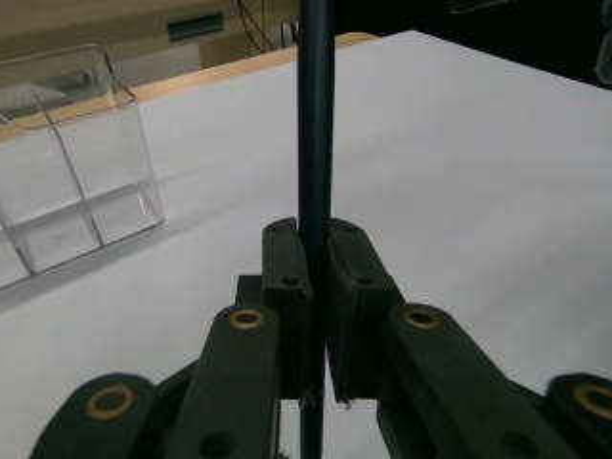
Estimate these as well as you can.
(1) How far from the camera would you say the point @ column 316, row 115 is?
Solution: Roughly 7.8 cm.
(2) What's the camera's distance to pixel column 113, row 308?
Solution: Pixel column 113, row 308 sits about 21.4 cm away.
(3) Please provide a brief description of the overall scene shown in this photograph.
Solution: A black robotic gripper holds a thin, dark rod upright between its jaws above a table with a white surface. A clear plastic container with divided compartments stands on the left side of the table. Some cables and a beige structure are visible in the background.
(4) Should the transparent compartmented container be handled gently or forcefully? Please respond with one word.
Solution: Gently
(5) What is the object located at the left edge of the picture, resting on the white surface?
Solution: A clear, divided plastic container
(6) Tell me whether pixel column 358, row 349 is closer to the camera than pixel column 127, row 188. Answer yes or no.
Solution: Yes.
